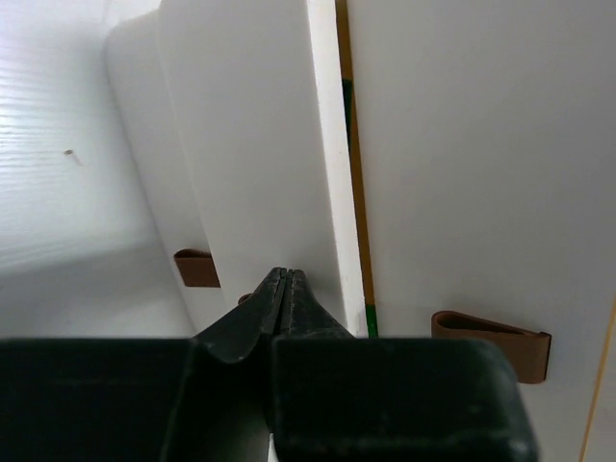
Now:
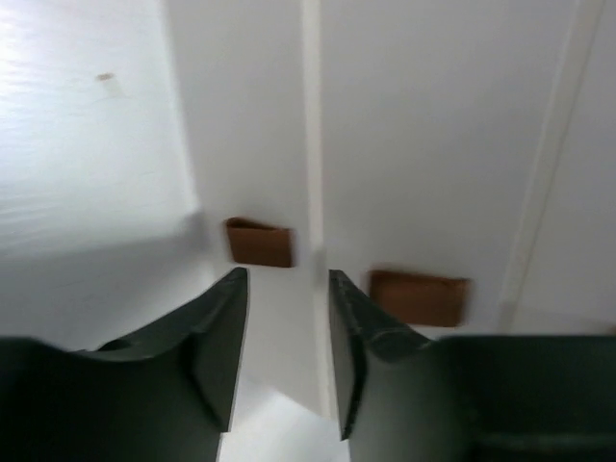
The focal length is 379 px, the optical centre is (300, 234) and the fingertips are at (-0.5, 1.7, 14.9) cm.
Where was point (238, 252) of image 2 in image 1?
[186, 278]
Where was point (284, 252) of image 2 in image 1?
[214, 275]
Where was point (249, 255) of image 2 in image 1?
[194, 279]
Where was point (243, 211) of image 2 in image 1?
[190, 244]
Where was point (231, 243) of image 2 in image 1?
[180, 271]
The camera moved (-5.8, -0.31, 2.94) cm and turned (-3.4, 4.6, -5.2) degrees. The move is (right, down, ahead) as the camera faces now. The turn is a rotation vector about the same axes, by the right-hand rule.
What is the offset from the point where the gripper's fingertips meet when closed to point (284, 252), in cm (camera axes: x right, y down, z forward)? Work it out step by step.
In image 1: (214, 275)
Lens distortion: small
With the camera's turn undone = (214, 275) rotated by (3.4, -4.6, 5.2) degrees = (179, 244)
Shift in x = 179 - 284 = -105 px
Pixels from centre = 179 - 300 = -121 px
Depth = (focal length × move right - pixels from centre × move ahead) / shift = (379 × (-5.8) - (-121) × 2.94) / (-105) = (-2198.2 - (-355.74)) / (-105) = -1842.46 / (-105) = 17.5 cm
Right of the camera = (x - centre x) × depth / focal length = (284 - 300) × 17.5 / 379 = -0.7 cm
Down from the camera = (y - centre y) × depth / focal length = (252 - 234) × 17.5 / 379 = 0.8 cm
From the fingertips = (right, down, depth) - fingertips = (-0.7, 0.8, 17.5) - (-0.5, 1.7, 14.9) = (-0.2, -0.9, 2.6) cm
Would closing now pinch that exact spot? no
